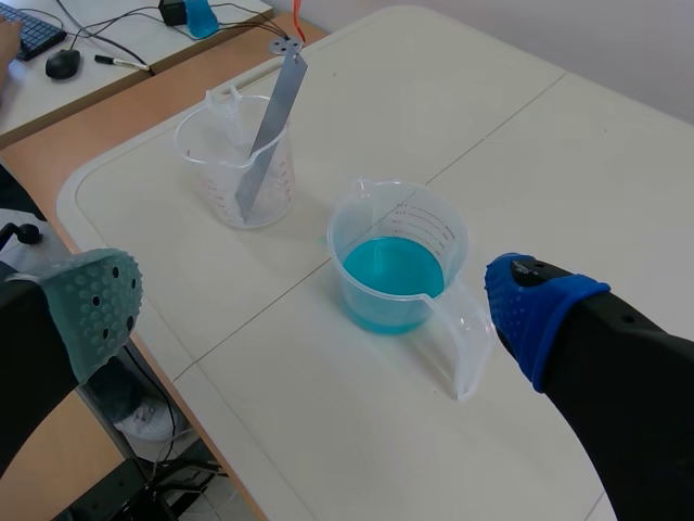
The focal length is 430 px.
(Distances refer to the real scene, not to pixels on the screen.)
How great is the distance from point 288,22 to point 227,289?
0.883 meters

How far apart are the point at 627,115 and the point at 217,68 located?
791mm

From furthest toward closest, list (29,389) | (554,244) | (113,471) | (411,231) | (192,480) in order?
(192,480), (113,471), (554,244), (411,231), (29,389)

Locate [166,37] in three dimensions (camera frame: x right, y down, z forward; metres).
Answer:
(-0.431, -0.509, 0.967)

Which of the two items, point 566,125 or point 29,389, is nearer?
point 29,389

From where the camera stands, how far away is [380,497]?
26.5 cm

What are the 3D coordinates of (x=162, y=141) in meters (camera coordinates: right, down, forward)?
(-0.206, -0.125, 0.454)

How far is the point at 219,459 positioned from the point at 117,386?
98.7 cm

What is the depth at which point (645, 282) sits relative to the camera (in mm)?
344

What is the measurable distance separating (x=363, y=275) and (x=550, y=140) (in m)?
0.262

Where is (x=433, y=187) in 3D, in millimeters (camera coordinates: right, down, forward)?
(76, -68, 407)

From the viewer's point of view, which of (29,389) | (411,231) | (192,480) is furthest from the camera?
(192,480)

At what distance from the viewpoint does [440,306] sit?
0.863 feet

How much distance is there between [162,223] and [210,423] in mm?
196

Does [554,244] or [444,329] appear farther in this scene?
[554,244]

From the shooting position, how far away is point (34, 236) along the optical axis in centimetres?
154.5

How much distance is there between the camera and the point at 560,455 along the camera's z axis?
27.6 centimetres

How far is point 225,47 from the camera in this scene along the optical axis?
958mm

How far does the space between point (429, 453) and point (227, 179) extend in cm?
24.2

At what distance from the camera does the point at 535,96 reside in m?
0.478

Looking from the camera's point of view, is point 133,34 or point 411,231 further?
point 133,34

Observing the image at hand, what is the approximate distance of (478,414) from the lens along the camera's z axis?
29.1cm

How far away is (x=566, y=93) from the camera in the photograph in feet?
1.569
